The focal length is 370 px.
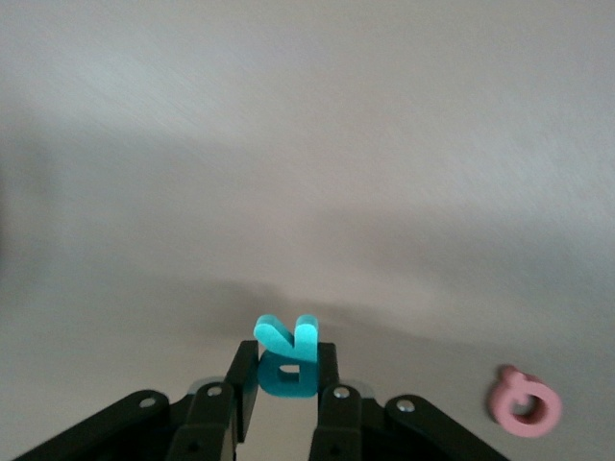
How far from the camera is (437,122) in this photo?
0.591 feet

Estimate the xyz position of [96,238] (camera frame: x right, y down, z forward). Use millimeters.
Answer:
(-117, 2, 203)

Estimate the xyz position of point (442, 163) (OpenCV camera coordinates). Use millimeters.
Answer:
(65, -35, 183)

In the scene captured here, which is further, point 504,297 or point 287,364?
point 504,297

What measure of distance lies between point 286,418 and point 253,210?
12.1cm

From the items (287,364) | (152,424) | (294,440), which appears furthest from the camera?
(294,440)

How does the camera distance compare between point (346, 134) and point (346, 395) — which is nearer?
point (346, 395)

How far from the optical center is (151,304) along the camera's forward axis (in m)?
0.21

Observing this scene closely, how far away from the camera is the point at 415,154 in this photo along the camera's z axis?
0.601 ft

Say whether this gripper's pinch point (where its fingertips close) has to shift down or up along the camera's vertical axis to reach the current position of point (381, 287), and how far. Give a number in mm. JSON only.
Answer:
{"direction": "up", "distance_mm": 34}

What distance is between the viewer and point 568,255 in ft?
0.61

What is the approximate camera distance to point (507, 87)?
175 millimetres

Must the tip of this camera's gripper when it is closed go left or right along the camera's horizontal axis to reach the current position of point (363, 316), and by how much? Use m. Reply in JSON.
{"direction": "right", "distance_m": 0.039}

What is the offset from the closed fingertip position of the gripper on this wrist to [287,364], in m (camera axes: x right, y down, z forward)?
(0.001, -0.011, -0.017)

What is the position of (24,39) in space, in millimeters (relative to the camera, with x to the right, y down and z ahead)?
(-144, -98, 187)

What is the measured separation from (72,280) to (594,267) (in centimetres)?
27.8

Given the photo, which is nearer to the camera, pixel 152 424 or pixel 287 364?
pixel 152 424

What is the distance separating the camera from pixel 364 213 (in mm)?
190

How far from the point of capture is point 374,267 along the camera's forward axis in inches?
7.66

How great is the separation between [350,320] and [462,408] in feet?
0.27

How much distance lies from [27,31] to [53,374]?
0.19 m

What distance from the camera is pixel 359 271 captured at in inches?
7.69

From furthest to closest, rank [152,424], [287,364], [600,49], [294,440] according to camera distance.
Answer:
[294,440] → [600,49] → [287,364] → [152,424]

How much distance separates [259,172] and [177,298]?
3.29 inches

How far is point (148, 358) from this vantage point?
21.3 centimetres

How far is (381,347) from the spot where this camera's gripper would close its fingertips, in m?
0.06
